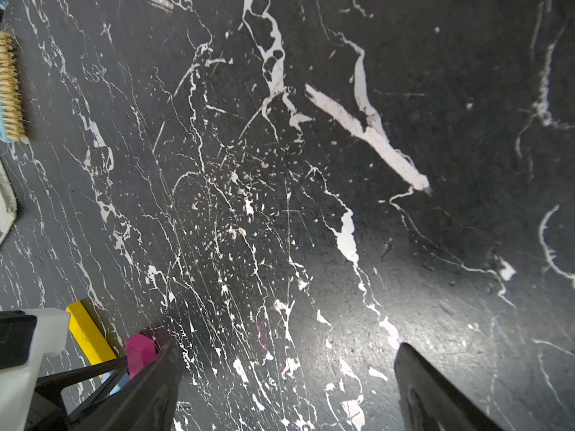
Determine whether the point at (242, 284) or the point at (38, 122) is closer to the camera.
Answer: point at (242, 284)
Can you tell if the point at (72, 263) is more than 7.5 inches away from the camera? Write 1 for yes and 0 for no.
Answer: 1
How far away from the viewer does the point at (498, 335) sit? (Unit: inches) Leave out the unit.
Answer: 4.5
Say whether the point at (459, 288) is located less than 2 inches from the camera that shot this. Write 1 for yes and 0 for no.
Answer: 0
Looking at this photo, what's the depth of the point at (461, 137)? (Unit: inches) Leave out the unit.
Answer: 4.2
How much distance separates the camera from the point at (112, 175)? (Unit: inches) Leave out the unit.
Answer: 9.2
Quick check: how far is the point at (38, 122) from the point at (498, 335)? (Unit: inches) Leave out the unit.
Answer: 17.7
